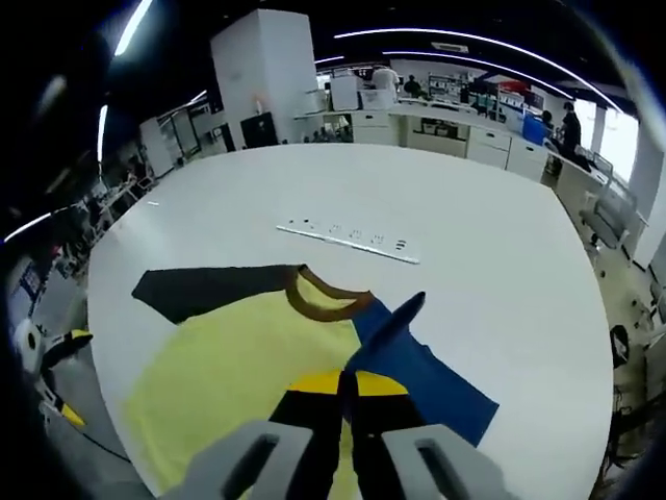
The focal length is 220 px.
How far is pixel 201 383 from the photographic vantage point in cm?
22.4

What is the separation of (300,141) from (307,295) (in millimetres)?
2651

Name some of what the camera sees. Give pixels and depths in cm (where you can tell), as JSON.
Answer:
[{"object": "thin white strip", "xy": [349, 240], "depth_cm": 39.4}, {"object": "brown collar", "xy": [323, 297], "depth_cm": 30.7}, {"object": "blue sleeve", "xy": [401, 343]}]

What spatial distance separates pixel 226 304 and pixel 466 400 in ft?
1.18

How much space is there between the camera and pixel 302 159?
29.73 inches

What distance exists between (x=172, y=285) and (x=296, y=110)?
2649 mm

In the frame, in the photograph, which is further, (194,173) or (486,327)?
(194,173)

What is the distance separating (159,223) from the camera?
0.60 meters

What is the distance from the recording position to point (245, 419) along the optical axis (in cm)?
19.5

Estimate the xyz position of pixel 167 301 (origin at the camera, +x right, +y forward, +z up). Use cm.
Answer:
(-35.4, 33.2, -6.7)

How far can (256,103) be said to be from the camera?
75.73 inches

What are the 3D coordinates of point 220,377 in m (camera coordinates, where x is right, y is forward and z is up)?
(-0.163, 0.231, -0.144)

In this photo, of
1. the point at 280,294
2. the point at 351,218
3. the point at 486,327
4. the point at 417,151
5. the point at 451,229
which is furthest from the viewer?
the point at 417,151

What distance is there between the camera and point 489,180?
537 millimetres

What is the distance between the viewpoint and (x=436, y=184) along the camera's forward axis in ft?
1.71

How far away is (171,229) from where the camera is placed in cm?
54.2

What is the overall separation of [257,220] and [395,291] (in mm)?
357

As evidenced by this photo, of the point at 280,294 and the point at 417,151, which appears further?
the point at 417,151
